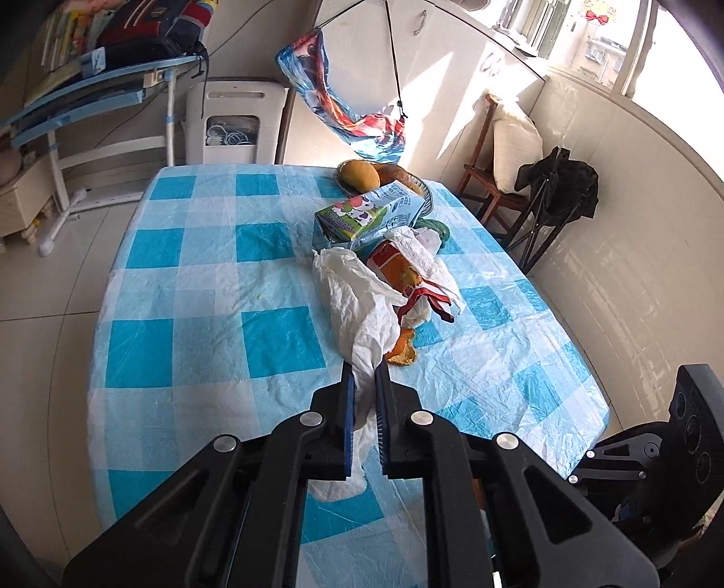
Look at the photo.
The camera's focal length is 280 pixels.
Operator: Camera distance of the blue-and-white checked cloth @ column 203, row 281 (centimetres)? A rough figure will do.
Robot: About 21 cm
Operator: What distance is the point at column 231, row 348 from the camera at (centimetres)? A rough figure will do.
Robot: About 18 cm
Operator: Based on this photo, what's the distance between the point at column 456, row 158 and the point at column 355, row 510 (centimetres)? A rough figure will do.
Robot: About 147 cm
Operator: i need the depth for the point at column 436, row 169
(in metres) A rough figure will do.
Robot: About 1.28 m
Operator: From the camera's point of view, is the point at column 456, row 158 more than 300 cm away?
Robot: No
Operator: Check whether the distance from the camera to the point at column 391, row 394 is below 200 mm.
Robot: Yes
